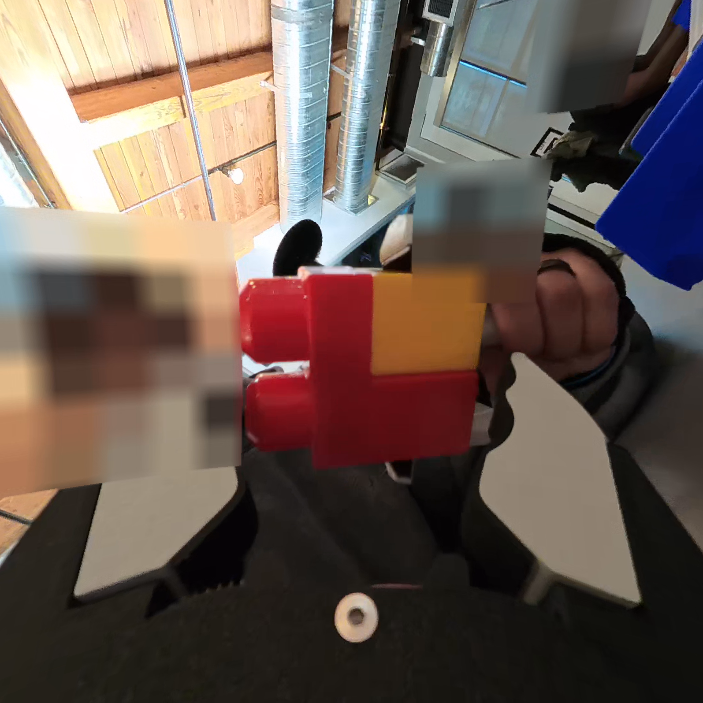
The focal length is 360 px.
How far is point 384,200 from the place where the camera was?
4.321 meters

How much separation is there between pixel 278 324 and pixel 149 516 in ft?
0.181

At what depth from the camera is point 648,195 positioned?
0.703 ft

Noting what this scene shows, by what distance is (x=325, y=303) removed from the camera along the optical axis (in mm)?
101

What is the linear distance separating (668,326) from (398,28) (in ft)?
15.417

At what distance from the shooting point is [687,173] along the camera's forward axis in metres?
0.200

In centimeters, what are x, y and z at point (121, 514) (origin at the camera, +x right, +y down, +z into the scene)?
(-4.3, 3.1, 6.6)

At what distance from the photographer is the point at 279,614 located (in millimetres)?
48

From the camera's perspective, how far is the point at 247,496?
72mm

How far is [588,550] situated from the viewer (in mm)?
58

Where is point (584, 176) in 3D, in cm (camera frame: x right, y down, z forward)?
(134.5, -100.0, 206.6)

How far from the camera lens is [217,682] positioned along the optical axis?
41 mm

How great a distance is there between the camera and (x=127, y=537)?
0.204 feet

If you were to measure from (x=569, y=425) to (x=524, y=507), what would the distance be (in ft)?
0.103

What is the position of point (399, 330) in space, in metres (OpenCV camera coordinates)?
(0.015, -0.006, 0.107)

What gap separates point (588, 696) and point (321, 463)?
8.4cm

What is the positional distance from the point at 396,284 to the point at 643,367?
237 mm

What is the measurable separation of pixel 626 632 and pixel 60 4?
9.865 ft
